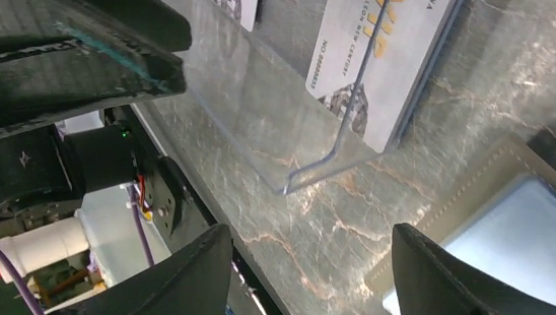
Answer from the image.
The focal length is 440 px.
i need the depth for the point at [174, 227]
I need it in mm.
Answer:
It's roughly 449 mm from the lens.
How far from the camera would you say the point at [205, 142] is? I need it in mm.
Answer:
It's roughly 354 mm from the lens.
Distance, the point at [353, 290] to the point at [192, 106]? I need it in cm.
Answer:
It's about 19.6 cm.
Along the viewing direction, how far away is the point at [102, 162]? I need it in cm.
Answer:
The point at [102, 162] sits about 44.5 cm away.
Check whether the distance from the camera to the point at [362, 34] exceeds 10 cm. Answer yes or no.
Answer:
yes
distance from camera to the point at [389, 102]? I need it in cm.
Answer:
I'd say 17.6 cm.
